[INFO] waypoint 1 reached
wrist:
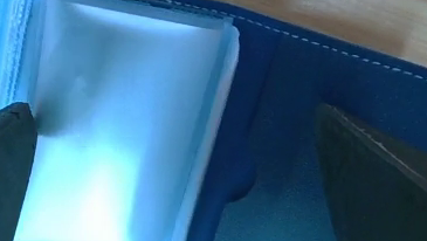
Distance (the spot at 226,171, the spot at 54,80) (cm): 6.5
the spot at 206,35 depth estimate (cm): 14.3
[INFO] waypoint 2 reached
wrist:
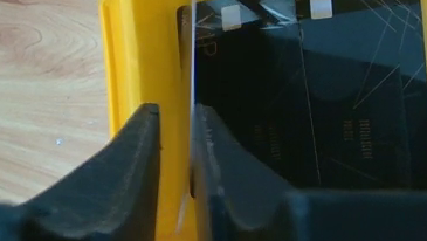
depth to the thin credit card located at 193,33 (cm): 21.4
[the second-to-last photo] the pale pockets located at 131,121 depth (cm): 15.2
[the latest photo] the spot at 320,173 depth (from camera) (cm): 20.1
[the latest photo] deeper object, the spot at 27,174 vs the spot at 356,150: spot at 27,174
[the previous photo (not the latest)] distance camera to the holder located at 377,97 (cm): 16.5
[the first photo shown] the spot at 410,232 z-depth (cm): 9.5
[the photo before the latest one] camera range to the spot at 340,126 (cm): 13.0
